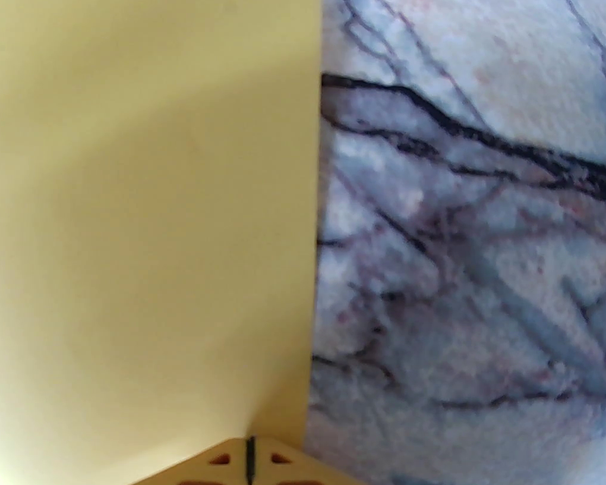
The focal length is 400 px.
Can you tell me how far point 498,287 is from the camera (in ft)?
0.23

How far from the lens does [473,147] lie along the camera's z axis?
0.227ft

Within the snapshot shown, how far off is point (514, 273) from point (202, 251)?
0.209 feet

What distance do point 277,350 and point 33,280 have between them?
0.191 feet

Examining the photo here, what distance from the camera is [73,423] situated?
0.08 metres

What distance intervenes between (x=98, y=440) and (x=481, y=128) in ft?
0.38

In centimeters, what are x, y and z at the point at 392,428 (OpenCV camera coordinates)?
(2.1, 4.2, 8.1)

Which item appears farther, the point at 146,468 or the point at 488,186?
the point at 146,468

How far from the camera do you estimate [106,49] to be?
0.07 metres

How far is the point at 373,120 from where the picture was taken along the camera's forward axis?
0.08m

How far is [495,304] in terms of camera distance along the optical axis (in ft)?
0.23

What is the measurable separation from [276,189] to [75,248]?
4.6 centimetres

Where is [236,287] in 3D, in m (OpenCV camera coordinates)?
(-0.014, 0.010, 0.084)

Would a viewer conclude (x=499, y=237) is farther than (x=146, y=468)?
No

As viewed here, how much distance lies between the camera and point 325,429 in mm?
87

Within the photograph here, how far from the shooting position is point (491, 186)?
69 mm
